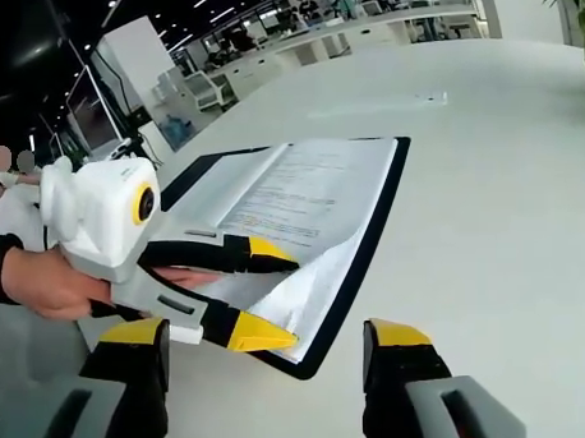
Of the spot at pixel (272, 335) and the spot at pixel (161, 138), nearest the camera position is the spot at pixel (272, 335).
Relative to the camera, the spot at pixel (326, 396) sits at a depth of 153 millimeters.
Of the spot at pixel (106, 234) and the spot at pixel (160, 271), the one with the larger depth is the spot at pixel (160, 271).
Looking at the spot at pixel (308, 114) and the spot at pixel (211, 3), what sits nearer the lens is the spot at pixel (308, 114).
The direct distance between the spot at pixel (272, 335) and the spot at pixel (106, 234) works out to 124 millimeters.
